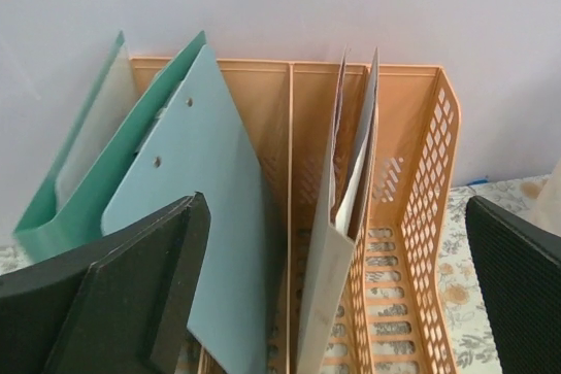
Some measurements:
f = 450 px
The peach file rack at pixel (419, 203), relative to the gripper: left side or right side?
right

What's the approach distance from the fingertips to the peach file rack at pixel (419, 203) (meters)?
0.214

